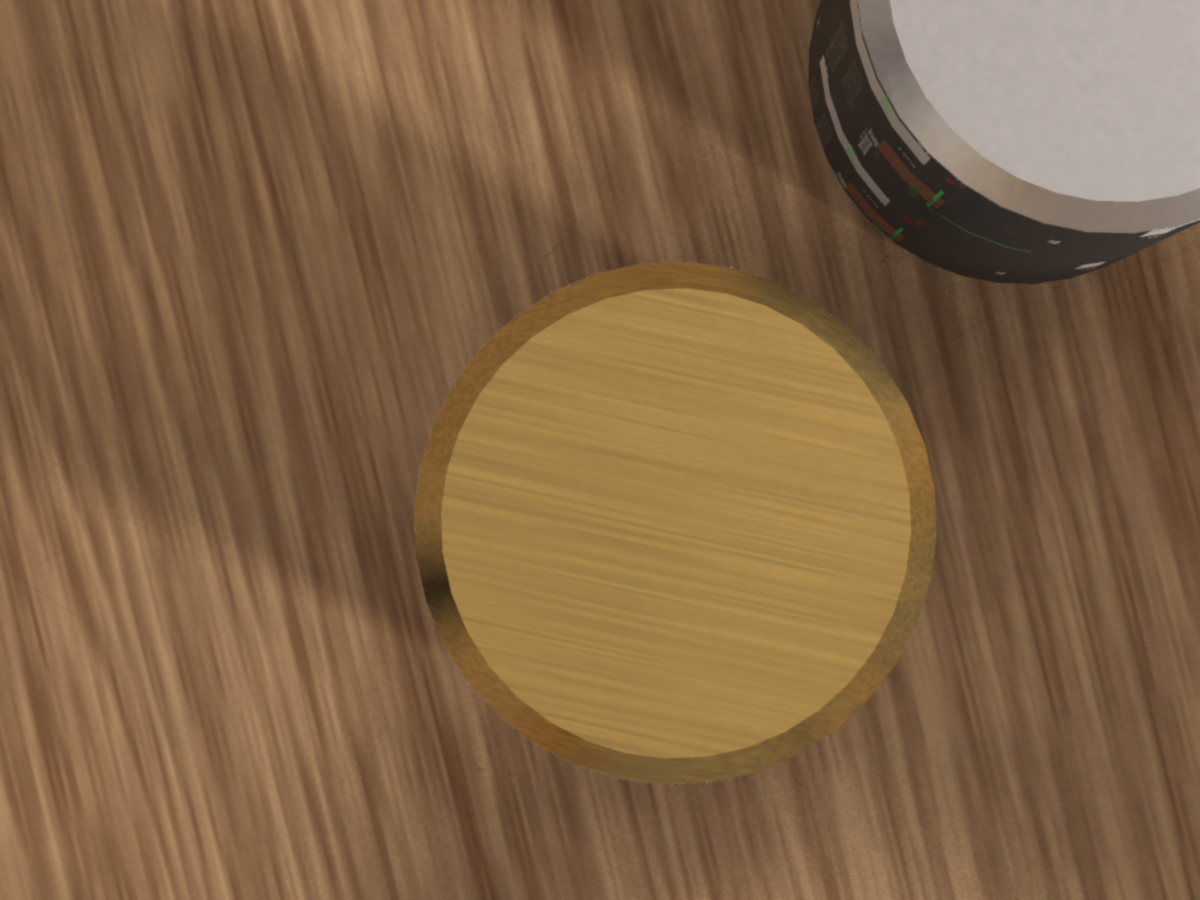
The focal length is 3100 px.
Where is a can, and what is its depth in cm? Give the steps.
Location: (675, 523)
Edges: (618, 269), (731, 777)
Span in pixels = √((731 − 618)² + (777 − 269)²) = 520 px
Actual span ≈ 7.3 cm
Distance = focal length × actual span / span in pixels = 3100 × 7.3 / 520 = 43.5 cm
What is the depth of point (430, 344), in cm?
54.5
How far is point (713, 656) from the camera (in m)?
0.434
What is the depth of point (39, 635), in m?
0.544
